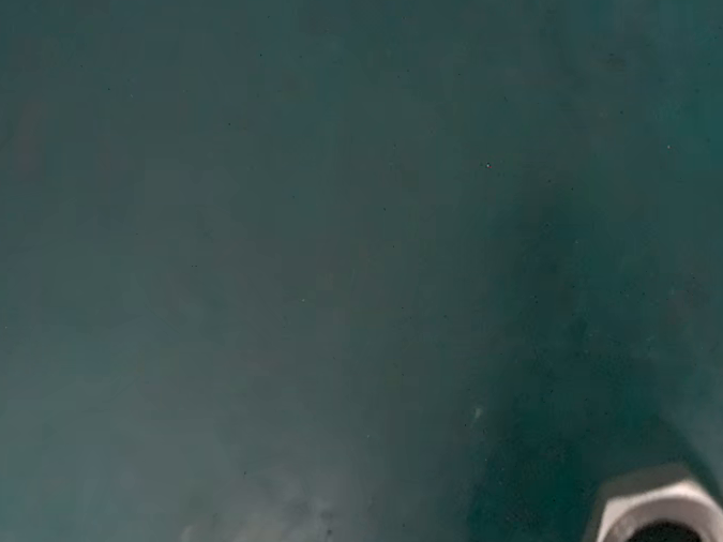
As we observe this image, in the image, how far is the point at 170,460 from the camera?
0.127 m

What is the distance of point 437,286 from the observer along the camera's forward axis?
0.376 feet

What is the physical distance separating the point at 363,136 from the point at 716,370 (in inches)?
2.53

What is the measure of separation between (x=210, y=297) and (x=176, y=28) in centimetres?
3.7

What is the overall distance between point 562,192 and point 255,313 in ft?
0.167

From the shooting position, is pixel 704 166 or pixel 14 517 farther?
pixel 14 517

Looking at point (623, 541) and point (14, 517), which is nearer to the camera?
point (623, 541)

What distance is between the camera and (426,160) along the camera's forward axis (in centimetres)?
11.4

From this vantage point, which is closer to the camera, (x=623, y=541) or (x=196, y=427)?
(x=623, y=541)

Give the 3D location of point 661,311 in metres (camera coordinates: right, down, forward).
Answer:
(0.047, 0.005, 0.106)

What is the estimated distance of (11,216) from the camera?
0.428ft

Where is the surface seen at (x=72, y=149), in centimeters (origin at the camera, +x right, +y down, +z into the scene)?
(-4.0, -1.6, 12.8)

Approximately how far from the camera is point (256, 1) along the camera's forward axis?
0.119 metres

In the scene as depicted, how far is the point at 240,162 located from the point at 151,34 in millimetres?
21

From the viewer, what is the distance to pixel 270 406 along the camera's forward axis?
0.122 metres

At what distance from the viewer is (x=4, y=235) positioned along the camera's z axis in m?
0.131

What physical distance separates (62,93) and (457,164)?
5.9 centimetres

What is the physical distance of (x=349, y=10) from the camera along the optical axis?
11.6cm

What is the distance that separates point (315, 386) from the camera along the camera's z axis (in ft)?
0.395

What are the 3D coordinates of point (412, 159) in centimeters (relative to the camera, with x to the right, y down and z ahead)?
(0.9, -1.6, 11.5)
